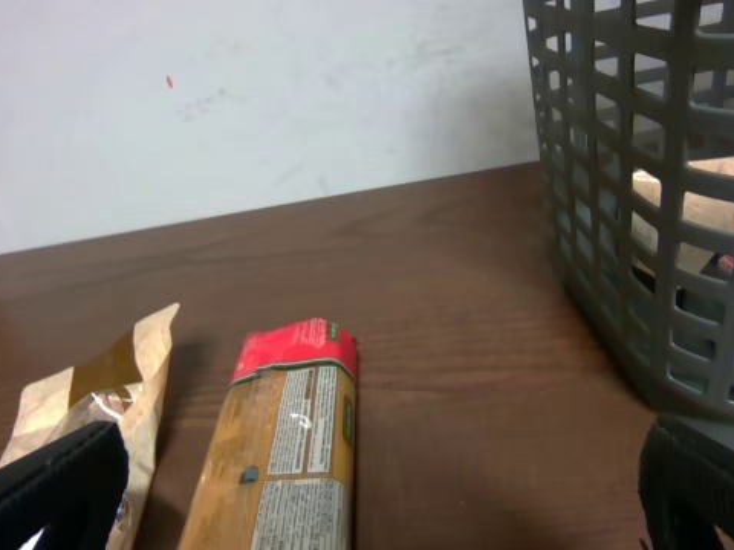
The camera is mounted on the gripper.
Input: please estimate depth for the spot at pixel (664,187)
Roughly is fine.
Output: 0.20 metres
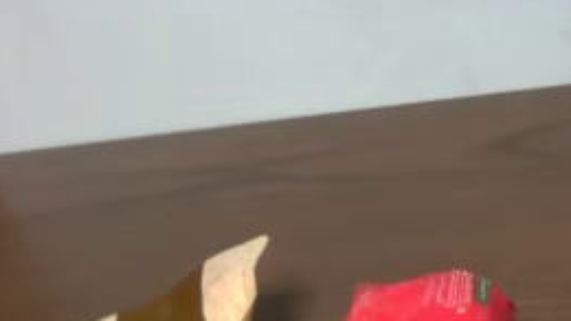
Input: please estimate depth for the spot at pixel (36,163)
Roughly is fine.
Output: 0.74 metres
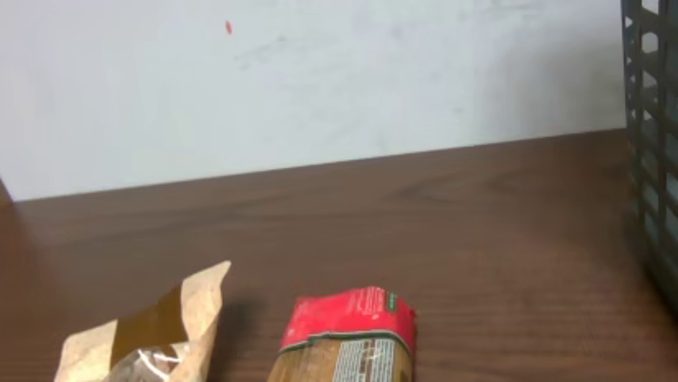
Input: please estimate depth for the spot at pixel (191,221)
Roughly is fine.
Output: 0.58 metres
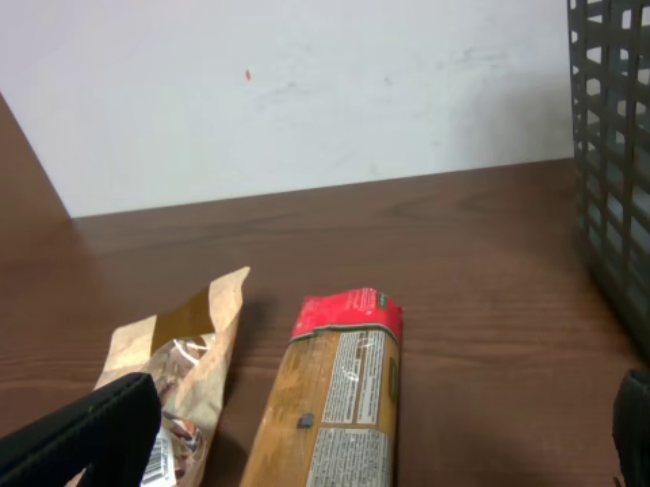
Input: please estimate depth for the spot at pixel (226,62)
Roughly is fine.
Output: 0.58 metres
